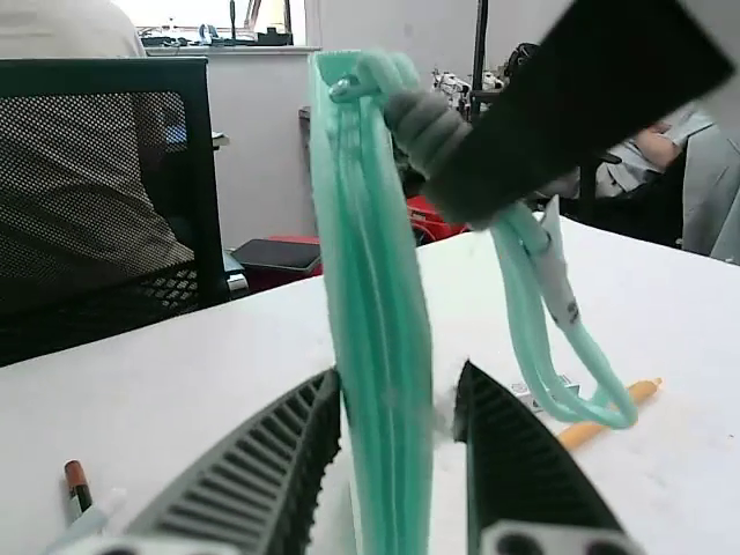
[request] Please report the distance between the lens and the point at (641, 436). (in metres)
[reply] About 0.379 metres from the camera.
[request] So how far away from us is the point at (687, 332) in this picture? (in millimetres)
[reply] 518 millimetres, roughly.
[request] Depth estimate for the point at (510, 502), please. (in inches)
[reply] Depth: 3.5 inches.
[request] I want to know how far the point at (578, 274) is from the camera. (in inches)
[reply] The depth is 25.3 inches.
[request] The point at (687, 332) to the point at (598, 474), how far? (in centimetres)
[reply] Roughly 25.1 centimetres.
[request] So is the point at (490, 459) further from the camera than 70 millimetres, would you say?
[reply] Yes
